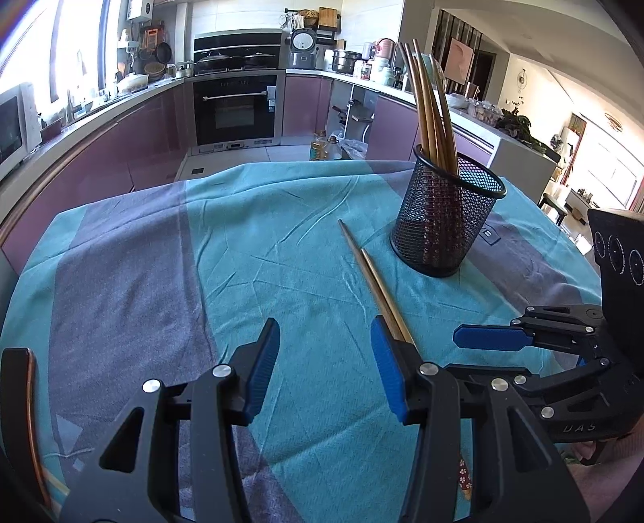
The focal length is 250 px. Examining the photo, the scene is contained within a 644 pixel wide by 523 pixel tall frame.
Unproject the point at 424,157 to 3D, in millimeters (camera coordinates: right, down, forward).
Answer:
(75, -76, 163)

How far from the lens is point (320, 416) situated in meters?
0.12

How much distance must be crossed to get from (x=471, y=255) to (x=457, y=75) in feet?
12.31

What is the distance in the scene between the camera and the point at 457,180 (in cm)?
14.6

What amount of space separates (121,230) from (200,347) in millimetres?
157

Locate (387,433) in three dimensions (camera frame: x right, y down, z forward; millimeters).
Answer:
(36, 100, 114)

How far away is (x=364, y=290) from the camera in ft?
0.62

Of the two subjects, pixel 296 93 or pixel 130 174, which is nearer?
pixel 130 174

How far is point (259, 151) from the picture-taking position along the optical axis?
6.701 feet

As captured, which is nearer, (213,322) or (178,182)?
(213,322)

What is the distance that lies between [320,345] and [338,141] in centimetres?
173.4

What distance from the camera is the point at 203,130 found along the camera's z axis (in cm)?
180.2

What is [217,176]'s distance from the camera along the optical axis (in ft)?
0.89

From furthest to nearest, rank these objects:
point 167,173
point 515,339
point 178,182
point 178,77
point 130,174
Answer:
point 178,77 > point 167,173 > point 130,174 > point 178,182 > point 515,339

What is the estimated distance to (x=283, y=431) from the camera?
11.0 cm

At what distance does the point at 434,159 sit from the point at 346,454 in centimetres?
21.9

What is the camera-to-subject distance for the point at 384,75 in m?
1.15

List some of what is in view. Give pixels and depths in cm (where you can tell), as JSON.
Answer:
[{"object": "oven", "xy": [236, 109], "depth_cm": 177.9}, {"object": "black mesh cup", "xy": [445, 225]}]
